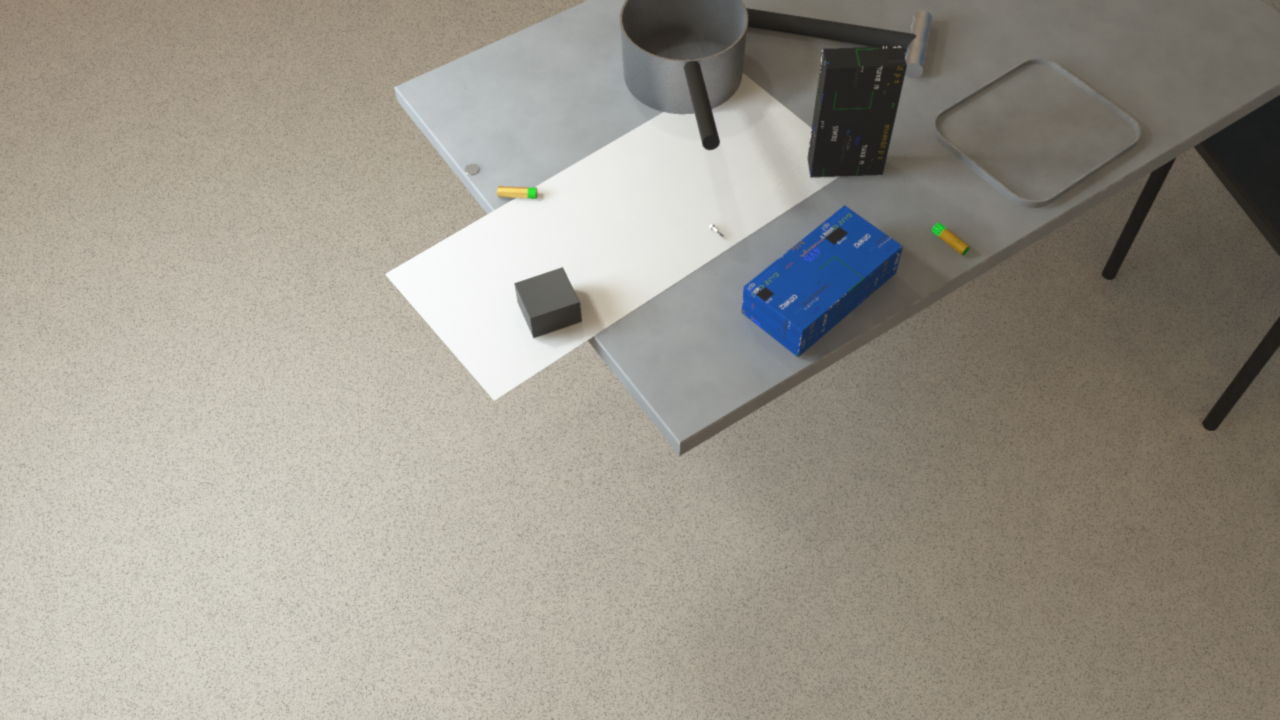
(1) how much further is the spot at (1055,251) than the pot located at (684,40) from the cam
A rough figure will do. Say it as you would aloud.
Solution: Eighty-one centimetres.
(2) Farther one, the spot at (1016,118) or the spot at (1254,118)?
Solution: The spot at (1254,118).
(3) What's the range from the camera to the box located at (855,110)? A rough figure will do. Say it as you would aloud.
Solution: One hundred forty-two centimetres.
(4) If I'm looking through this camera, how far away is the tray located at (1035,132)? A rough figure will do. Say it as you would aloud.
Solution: One hundred fifty-six centimetres.
